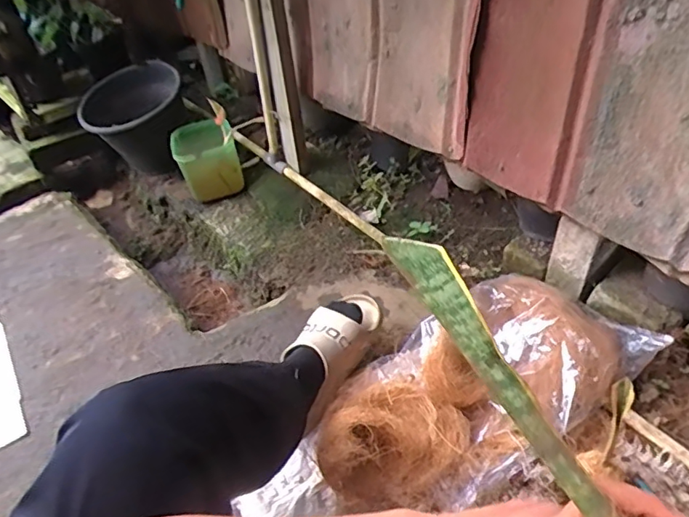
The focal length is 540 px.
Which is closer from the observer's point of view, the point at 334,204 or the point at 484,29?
the point at 484,29

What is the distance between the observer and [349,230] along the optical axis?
1272 millimetres

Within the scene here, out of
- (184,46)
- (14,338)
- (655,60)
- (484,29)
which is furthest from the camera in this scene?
(184,46)

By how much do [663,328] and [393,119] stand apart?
24.79 inches

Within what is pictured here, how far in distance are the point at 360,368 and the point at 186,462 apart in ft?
1.511

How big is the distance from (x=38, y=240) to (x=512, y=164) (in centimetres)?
105.6

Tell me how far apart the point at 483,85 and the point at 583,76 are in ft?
0.590

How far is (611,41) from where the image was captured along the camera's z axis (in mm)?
689

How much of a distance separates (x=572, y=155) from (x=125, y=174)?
1.238 meters

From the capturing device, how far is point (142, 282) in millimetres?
1173

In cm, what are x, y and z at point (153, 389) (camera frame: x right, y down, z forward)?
(-18.9, 13.0, 53.4)

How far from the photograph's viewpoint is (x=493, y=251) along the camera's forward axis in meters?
1.216

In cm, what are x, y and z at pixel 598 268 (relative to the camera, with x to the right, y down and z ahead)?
(48.2, 1.9, 102.4)

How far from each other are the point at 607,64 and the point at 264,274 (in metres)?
0.780

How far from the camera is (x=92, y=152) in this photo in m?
1.486

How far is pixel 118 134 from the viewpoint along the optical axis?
1.271 m

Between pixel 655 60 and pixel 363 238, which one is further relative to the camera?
pixel 363 238

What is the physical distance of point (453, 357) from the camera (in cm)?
86.8

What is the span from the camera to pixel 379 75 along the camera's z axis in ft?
3.497

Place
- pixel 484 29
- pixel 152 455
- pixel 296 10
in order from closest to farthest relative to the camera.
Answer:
pixel 152 455, pixel 484 29, pixel 296 10

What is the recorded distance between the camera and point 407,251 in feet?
1.019

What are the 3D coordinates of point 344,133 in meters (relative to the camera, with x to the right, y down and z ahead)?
(0.001, -0.344, 1.482)

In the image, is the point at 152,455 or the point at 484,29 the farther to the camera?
the point at 484,29
